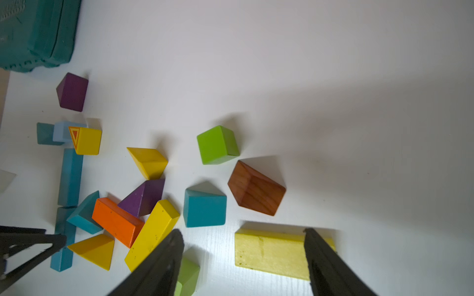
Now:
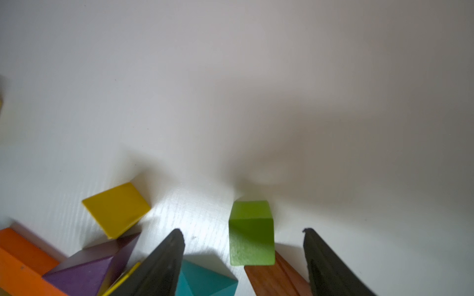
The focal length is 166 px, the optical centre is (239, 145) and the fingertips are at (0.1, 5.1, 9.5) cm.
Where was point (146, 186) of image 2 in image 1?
[164, 149]
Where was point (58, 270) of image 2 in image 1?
[123, 199]
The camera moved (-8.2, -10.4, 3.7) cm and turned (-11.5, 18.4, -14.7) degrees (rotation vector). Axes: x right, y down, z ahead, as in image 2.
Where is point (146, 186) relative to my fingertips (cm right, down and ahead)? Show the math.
In image 1: (164, 149)
Lens distortion: small
With the camera's turn undone = (164, 149) rotated by (11.5, -18.4, 14.7) degrees = (89, 79)
Shift in y = 79 - 186 = -107 px
Pixels from centre = 79 - 145 = -66 px
Depth = (focal length × move down - pixels from centre × move ahead) / shift = (166 × (-10.4) - (-66) × 3.7) / (-107) = (-1726.4 - (-244.2)) / (-107) = -1482.2 / (-107) = 13.9 cm
Right of the camera ≈ -7.9 cm
Down from the camera ≈ 3.2 cm
Offset = (right, down, depth) - fingertips = (-7.9, 3.2, 13.9) - (0.1, 5.1, 9.5) = (-8.0, -1.9, 4.4) cm
Would closing now pinch that exact spot? no
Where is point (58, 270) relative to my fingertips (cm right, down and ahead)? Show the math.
In image 1: (123, 199)
Lens distortion: small
With the camera's turn undone = (123, 199) rotated by (11.5, -18.4, 14.7) degrees = (13, 128)
Shift in y = 128 - 270 = -142 px
Pixels from centre = 128 - 145 = -17 px
Depth = (focal length × move down - pixels from centre × move ahead) / shift = (166 × (-10.4) - (-17) × 3.7) / (-142) = (-1726.4 - (-62.9)) / (-142) = -1663.5 / (-142) = 11.7 cm
Right of the camera ≈ -12.8 cm
Down from the camera ≈ 8.2 cm
Offset = (right, down, depth) - fingertips = (-12.8, 8.2, 11.7) - (0.1, 5.1, 9.5) = (-12.9, 3.1, 2.2) cm
Would closing now pinch that exact spot? no
